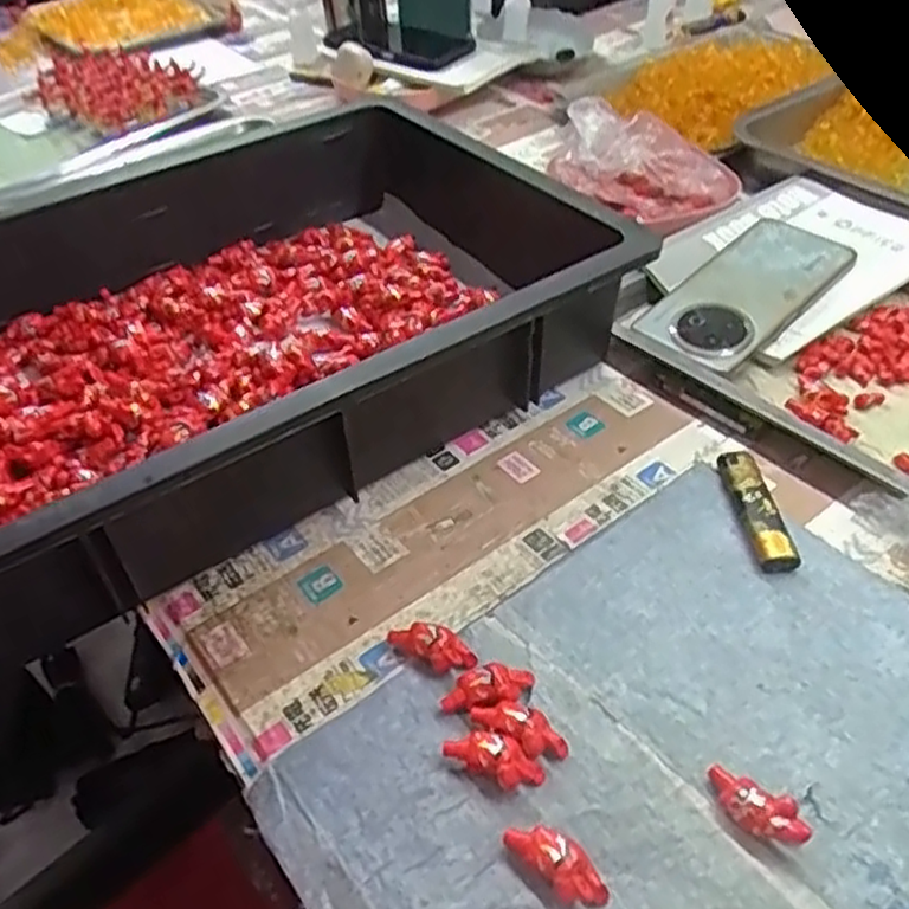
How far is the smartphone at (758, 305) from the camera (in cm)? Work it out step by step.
Edges: (633, 327), (855, 254)
Real size across the line of sight ≈ 16.0 cm
Size in the image = √((855 - 633)² + (327 - 254)²) = 234 px
Focal length ≈ 840 px
Distance = focal length · real size / size in the image = 840 · 16.0 / 234 = 57.4 cm
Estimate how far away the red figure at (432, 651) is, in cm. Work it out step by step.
Edges: (395, 629), (471, 668)
Real size across the line of sight ≈ 4.0 cm
Size in the image = √((471 - 395)² + (668 - 629)²) = 85 px
Distance = focal length · real size / size in the image = 840 · 4.0 / 85 = 39.5 cm
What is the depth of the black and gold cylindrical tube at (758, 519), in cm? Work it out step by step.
Edges: (729, 452), (785, 572)
Real size across the line of sight ≈ 7.1 cm
Size in the image = √((785 - 729)² + (572 - 452)²) = 132 px
Distance = focal length · real size / size in the image = 840 · 7.1 / 132 = 45.2 cm
